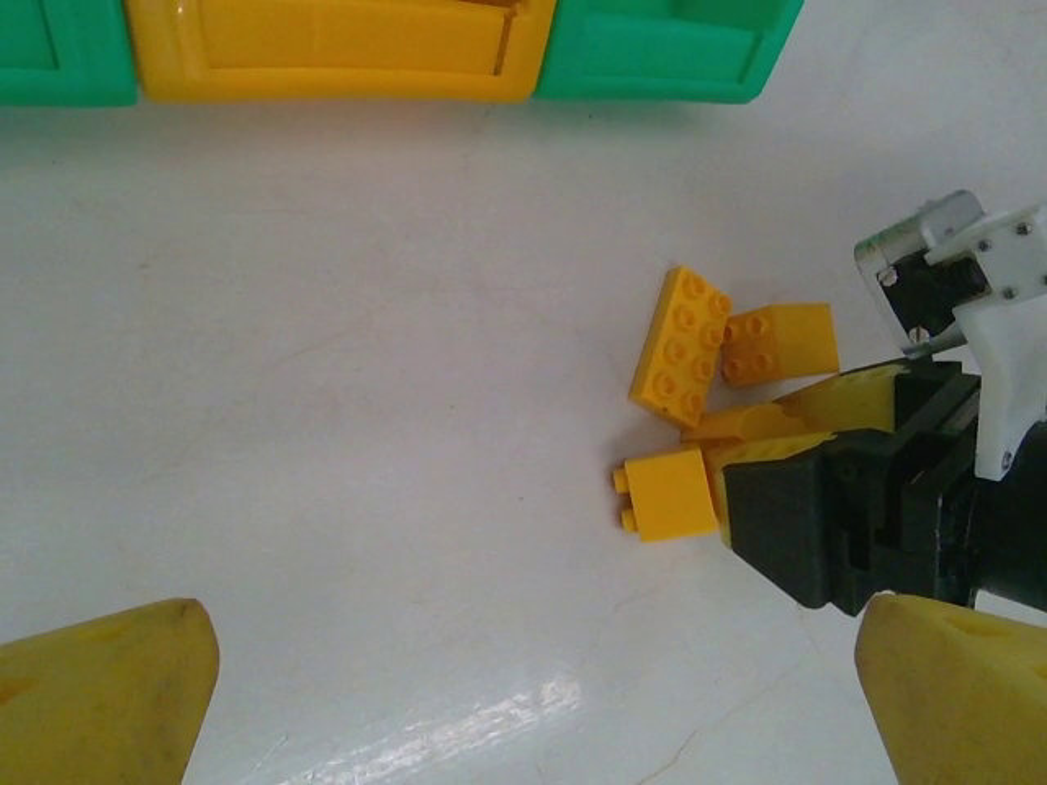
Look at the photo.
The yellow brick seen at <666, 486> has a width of 31 millimetres.
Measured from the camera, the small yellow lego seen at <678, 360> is 264 millimetres away.
